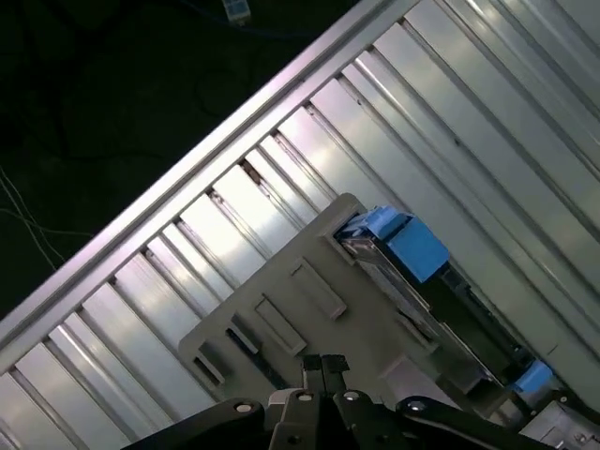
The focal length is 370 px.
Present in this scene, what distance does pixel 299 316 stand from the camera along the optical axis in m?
0.325

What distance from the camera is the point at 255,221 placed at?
0.337 metres

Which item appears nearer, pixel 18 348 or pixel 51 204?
pixel 18 348

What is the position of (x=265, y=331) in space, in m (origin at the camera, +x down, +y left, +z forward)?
(0.089, 0.028, 0.324)

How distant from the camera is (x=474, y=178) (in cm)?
34.1

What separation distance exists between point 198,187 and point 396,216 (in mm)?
215

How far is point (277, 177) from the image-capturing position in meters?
0.339

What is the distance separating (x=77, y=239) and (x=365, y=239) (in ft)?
3.894

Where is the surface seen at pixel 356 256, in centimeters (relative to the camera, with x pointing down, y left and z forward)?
(2.0, -4.3, 27.2)

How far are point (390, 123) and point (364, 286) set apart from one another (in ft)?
0.495

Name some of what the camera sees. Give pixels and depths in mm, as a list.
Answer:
- disk (422,304): 188 mm

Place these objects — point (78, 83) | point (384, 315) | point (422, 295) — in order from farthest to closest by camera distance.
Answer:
point (78, 83) → point (384, 315) → point (422, 295)

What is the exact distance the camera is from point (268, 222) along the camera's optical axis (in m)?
0.337

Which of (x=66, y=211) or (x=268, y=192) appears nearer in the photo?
(x=268, y=192)

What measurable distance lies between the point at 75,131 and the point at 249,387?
1132mm

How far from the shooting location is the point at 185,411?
331 millimetres

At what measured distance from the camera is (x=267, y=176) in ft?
1.113

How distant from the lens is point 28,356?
0.329 metres
